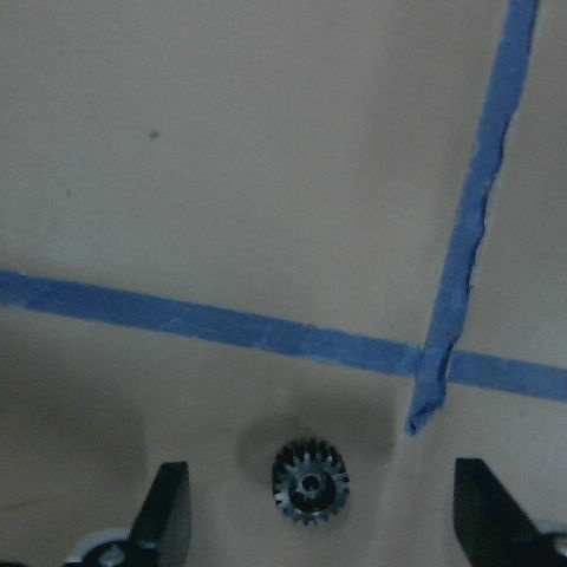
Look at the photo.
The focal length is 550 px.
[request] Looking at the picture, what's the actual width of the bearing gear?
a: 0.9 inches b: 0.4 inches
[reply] a
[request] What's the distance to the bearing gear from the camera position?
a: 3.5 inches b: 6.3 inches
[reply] b
